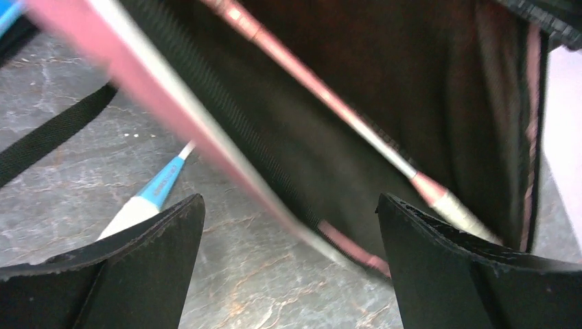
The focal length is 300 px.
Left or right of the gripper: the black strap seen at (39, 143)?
Left

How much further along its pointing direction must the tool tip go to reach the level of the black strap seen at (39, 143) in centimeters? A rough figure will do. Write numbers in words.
Eight centimetres

